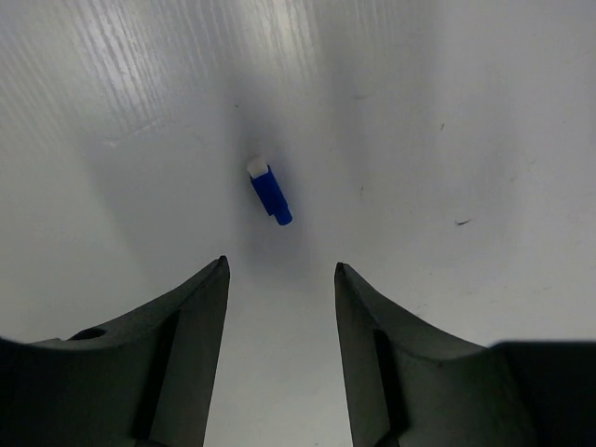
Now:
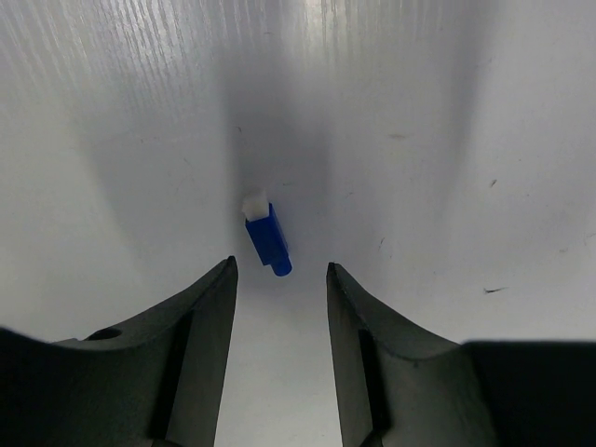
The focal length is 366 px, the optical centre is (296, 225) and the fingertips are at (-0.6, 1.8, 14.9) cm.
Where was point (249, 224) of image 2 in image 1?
[253, 180]
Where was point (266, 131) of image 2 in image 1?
[257, 105]
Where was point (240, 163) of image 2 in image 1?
[241, 133]
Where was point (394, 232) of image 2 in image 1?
[370, 179]
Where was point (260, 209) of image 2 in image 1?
[261, 168]
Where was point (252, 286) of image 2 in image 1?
[256, 241]
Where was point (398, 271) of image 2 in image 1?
[380, 214]
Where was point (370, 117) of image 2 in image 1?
[335, 85]
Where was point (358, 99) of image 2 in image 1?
[324, 71]
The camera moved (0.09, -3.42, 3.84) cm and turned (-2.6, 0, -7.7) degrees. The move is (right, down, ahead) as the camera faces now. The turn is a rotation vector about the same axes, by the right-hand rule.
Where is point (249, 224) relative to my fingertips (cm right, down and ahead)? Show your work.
Match in image 1: (253, 180)
Lens distortion: small
With the camera's turn undone = (253, 180) rotated by (2.6, 0, 7.7) degrees = (260, 158)
Shift in y = 158 - 224 = -66 px
Pixels from centre = 158 - 225 = -67 px
Depth = (focal length × move down - pixels from centre × move ahead) / shift = (366 × (-3.42) - (-67) × 3.84) / (-66) = (-1251.72 - (-257.28)) / (-66) = -994.44 / (-66) = 15.1 cm
Right of the camera = (x - centre x) × depth / focal length = (249 - 296) × 15.1 / 366 = -1.9 cm
Down from the camera = (y - centre y) × depth / focal length = (224 - 225) × 15.1 / 366 = 0.0 cm
From the fingertips = (right, down, depth) - fingertips = (-1.9, 0.0, 15.1) - (-0.6, 1.8, 14.9) = (-1.3, -1.8, 0.2) cm
Between the fingers? maybe
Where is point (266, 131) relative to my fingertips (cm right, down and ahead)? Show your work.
Match in image 1: (257, 105)
Lens distortion: small
With the camera's turn undone = (257, 105) rotated by (2.6, 0, 7.7) degrees = (274, 82)
Shift in y = 82 - 131 = -49 px
Pixels from centre = 82 - 225 = -143 px
Depth = (focal length × move down - pixels from centre × move ahead) / shift = (366 × (-3.42) - (-143) × 3.84) / (-49) = (-1251.72 - (-549.12)) / (-49) = -702.6 / (-49) = 14.3 cm
Right of the camera = (x - centre x) × depth / focal length = (266 - 296) × 14.3 / 366 = -1.2 cm
Down from the camera = (y - centre y) × depth / focal length = (131 - 225) × 14.3 / 366 = -3.7 cm
From the fingertips = (right, down, depth) - fingertips = (-1.2, -3.7, 14.3) - (-0.6, 1.8, 14.9) = (-0.6, -5.5, -0.6) cm
Between the fingers? no
